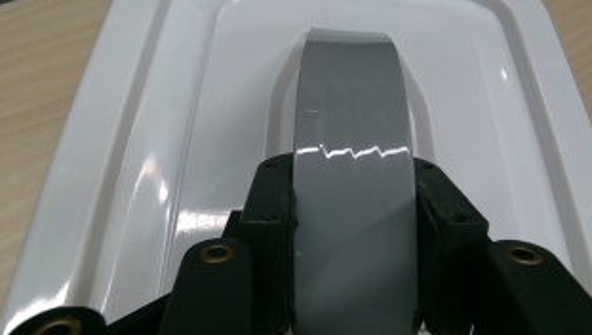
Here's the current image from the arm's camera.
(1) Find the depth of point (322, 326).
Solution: 0.084 m.
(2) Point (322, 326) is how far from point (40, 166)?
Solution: 0.239 m.
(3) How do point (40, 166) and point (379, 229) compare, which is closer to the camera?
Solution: Point (379, 229).
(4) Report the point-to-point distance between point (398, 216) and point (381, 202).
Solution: 0.005 m.
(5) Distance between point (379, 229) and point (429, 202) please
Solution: 0.012 m.
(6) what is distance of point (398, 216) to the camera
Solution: 0.087 m.
